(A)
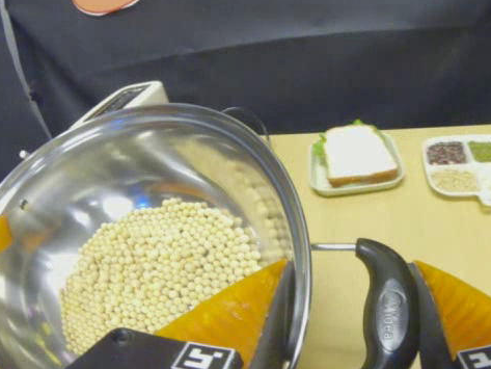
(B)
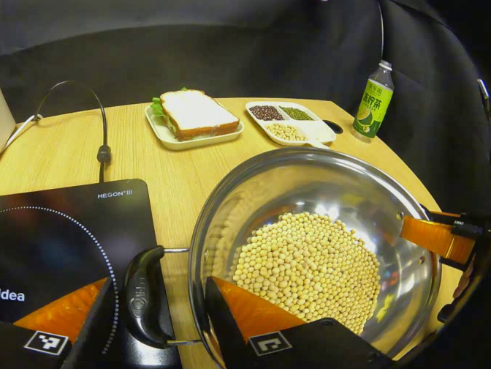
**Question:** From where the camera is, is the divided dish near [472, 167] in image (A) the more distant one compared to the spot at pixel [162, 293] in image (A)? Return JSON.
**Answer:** {"result": true}

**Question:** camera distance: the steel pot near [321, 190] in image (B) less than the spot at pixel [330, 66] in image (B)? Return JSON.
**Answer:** {"result": true}

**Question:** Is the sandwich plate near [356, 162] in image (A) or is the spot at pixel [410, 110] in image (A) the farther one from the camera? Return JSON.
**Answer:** {"result": "spot at pixel [410, 110] in image (A)"}

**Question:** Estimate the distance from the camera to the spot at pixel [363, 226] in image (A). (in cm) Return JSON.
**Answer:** {"result_cm": 41.9}

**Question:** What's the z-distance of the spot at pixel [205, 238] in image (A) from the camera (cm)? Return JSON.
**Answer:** {"result_cm": 22.8}

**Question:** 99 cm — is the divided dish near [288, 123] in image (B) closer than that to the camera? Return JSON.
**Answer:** {"result": true}

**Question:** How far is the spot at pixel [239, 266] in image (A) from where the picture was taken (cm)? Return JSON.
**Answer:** {"result_cm": 20.7}

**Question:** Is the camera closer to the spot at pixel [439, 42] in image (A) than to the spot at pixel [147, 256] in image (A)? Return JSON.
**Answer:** {"result": false}

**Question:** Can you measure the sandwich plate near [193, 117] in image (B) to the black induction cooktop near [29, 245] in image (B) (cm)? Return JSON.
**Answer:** {"result_cm": 27.8}

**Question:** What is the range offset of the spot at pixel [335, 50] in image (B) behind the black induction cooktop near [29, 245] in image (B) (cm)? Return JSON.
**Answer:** {"result_cm": 44.3}

